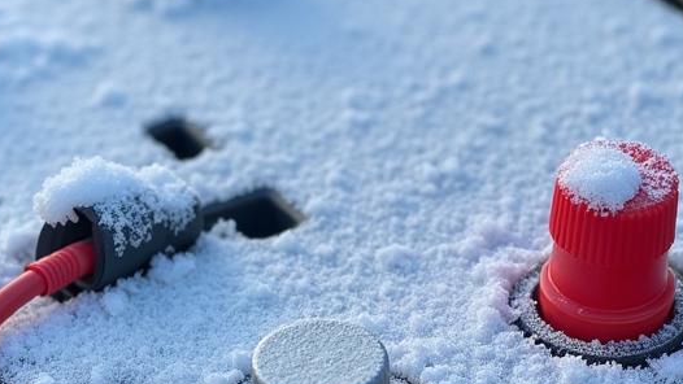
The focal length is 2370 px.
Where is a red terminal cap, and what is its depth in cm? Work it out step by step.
Location: (612, 244)
Opposite edges: (599, 337), (622, 140)
Size in pixels = sqrt((622 - 599)^2 + (337 - 140)^2) = 198 px
Actual size ≈ 4.5 cm
Distance from the camera = focal length * actual size / size in pixels = 2370 * 4.5 / 198 = 53.9 cm
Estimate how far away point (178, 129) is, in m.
0.62
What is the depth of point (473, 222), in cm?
57.6
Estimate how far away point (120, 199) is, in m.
0.56
